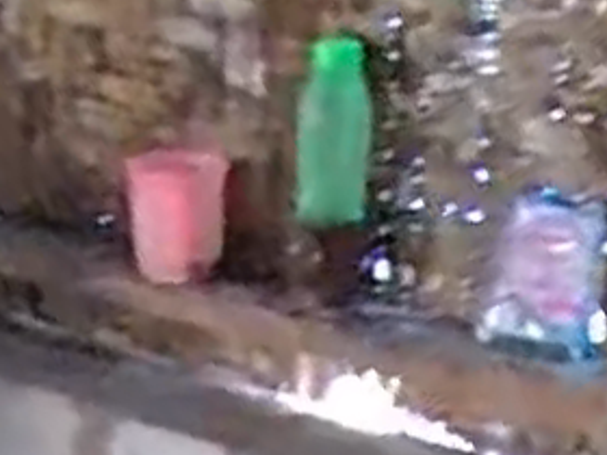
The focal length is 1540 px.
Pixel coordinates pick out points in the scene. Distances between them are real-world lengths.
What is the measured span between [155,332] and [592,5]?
1.782 feet

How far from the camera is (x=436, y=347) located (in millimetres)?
1389

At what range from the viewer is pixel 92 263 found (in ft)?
5.271

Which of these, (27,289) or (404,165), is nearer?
(404,165)

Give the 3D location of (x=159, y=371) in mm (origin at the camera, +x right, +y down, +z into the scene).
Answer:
(-143, 144, 1547)

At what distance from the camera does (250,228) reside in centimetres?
146.7

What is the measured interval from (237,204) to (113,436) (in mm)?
250

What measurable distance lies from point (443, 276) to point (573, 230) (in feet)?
0.424

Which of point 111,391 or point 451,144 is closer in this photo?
point 451,144

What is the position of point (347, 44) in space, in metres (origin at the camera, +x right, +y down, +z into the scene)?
(0.039, -0.157, 1.339)

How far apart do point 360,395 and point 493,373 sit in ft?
0.491

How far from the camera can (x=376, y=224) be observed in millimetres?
1429

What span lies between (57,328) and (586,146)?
57.9 centimetres

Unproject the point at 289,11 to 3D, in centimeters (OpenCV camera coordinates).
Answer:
(-1.2, -19.9, 144.5)

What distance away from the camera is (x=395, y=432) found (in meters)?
1.470

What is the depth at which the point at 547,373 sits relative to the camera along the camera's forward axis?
4.447 ft

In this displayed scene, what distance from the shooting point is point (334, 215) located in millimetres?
1430

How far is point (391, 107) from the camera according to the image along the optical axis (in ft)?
4.540

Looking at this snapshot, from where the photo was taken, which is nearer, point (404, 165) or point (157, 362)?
point (404, 165)

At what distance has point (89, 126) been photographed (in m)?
1.565

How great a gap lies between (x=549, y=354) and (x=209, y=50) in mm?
422
